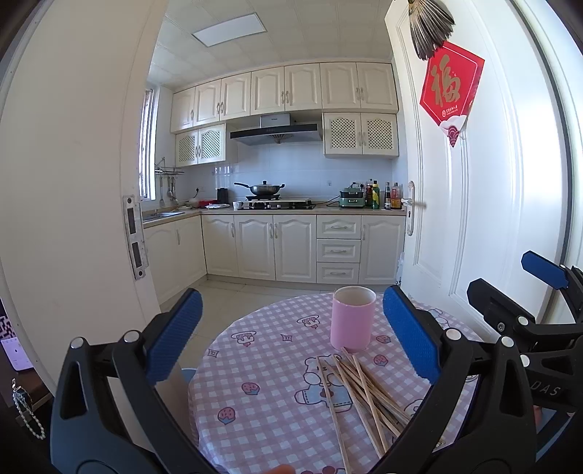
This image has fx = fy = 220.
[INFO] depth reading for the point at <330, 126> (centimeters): 208
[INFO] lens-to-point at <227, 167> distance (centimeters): 267
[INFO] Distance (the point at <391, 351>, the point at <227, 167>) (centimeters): 270
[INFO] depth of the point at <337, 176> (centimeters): 242
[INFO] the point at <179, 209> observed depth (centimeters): 240
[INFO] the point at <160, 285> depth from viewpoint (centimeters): 160
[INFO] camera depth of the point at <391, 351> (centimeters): 35
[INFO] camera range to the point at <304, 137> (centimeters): 221
